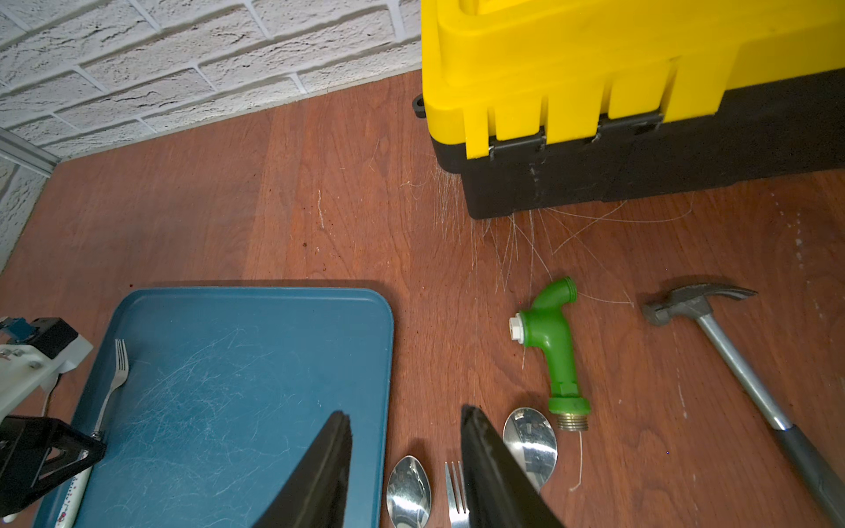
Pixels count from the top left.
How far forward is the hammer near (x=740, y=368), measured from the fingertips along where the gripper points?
8.5cm.
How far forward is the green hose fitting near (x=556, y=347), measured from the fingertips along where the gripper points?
10.6cm.
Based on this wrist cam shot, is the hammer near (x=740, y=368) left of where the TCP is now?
No.
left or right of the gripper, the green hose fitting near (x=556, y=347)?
Right.
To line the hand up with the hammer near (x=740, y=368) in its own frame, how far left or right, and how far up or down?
Right: 21.9cm / down: 6.0cm.
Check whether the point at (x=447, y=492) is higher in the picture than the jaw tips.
No.
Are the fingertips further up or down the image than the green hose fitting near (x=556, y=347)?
Down.
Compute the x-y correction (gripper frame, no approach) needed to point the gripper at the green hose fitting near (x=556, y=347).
Right: 10.7cm / down: 6.3cm.
